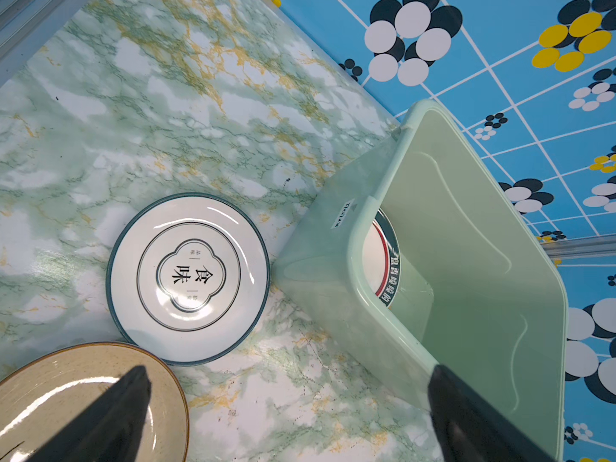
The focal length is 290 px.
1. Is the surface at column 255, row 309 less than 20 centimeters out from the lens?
no
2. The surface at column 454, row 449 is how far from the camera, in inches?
3.5 inches
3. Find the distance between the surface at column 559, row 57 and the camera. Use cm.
49.3 centimeters
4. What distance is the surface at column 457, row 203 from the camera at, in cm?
42.1 centimeters
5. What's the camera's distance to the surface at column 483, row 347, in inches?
18.5 inches
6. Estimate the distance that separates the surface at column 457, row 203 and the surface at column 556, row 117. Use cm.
35.3 centimeters
